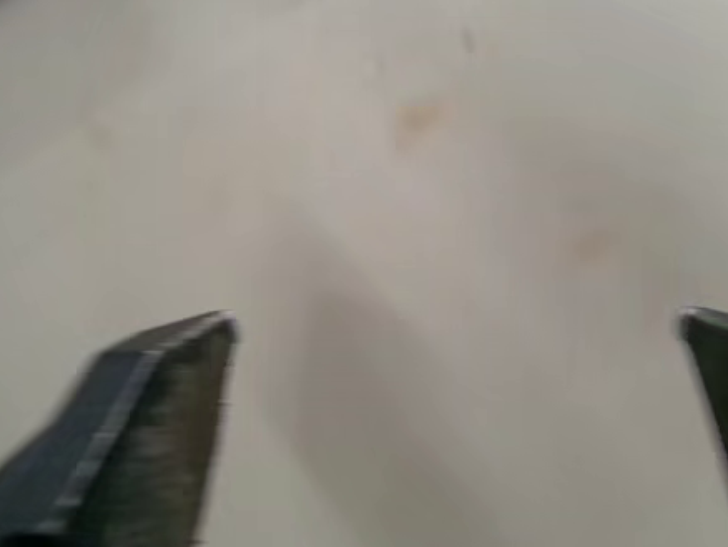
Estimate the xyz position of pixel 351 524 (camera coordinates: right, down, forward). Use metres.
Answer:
(-0.002, 0.042, 0.107)

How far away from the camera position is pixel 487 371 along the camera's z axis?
0.395 ft

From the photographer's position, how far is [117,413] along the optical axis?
0.064 m

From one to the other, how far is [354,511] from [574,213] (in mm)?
72

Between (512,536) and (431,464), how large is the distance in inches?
0.72

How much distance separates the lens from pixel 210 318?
95 mm

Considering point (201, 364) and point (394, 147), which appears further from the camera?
point (394, 147)

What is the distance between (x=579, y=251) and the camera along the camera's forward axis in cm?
12.8

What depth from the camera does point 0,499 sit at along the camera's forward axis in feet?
0.189

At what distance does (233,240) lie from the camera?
0.134 metres

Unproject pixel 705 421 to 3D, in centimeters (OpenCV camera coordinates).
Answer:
(5.5, 2.4, 10.1)

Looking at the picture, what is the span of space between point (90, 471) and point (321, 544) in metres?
0.055

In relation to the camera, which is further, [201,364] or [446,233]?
[446,233]

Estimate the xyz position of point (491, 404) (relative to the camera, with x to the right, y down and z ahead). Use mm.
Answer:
(23, 24, 118)

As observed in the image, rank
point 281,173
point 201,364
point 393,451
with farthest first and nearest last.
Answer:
point 281,173 → point 393,451 → point 201,364

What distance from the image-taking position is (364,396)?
0.119m

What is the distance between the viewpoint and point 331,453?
0.114m

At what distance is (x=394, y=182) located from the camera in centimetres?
13.8

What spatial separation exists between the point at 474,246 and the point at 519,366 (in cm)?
2.6

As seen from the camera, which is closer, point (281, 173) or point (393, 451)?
point (393, 451)

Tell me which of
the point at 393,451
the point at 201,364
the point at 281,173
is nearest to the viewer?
the point at 201,364

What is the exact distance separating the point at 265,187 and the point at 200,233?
1.6cm
